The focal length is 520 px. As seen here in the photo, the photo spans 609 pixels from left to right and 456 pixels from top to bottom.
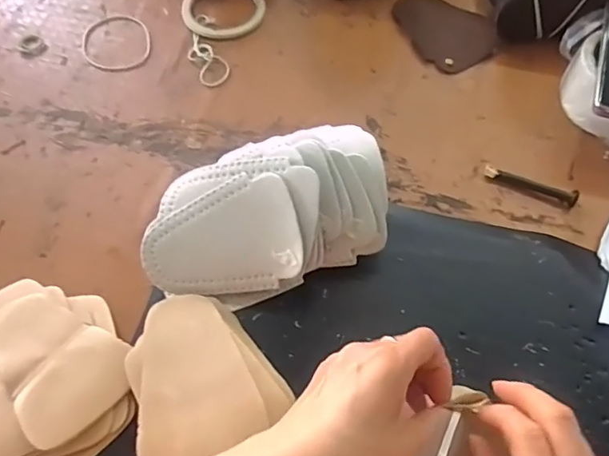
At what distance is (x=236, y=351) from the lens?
0.371 metres

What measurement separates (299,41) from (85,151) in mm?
257

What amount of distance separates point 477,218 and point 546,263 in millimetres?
75

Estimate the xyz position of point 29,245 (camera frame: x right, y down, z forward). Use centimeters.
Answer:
(-24.0, 1.7, 47.3)

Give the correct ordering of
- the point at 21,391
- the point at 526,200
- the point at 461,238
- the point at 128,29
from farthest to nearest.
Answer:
1. the point at 128,29
2. the point at 526,200
3. the point at 461,238
4. the point at 21,391

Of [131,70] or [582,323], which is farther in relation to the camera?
[131,70]

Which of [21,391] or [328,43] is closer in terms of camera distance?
[21,391]

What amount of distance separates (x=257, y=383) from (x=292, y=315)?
68 mm

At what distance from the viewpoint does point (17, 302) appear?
1.401 ft

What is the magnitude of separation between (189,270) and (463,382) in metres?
0.227

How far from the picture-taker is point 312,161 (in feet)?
1.327

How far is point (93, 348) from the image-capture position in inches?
15.58

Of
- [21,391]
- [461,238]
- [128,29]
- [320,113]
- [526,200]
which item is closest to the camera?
[21,391]

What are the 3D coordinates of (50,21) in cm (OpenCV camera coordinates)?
(-28.8, -23.4, 62.5)

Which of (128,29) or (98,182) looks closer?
(98,182)

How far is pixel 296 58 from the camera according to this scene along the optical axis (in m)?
0.583

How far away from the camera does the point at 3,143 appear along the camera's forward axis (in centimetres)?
54.0

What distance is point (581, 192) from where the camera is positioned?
482mm

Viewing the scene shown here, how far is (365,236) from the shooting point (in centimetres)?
41.0

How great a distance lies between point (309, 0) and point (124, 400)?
0.484 meters

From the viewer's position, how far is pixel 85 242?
0.478 meters

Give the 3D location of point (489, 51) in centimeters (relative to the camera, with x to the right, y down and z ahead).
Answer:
(20.7, -19.5, 57.6)

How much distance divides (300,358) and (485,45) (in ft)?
1.347
